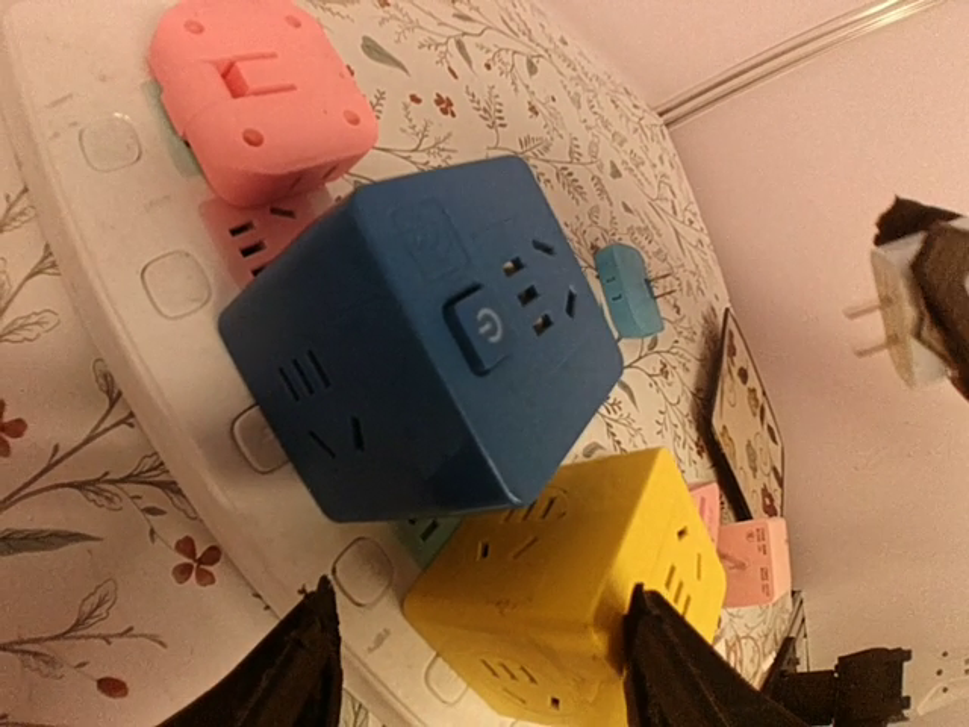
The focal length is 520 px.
If this photo were flipped horizontally, which side of the yellow cube plug at pixel (576,583) would the strip at pixel (91,259) appear on, left or right?
A. right
B. left
-> A.
If the aim is to nudge the strip at pixel (91,259) so it ends up further from the yellow cube plug at pixel (576,583), should the gripper contact the strip at pixel (91,259) on its right or left side from the camera's perspective?
A. right
B. left
-> A.
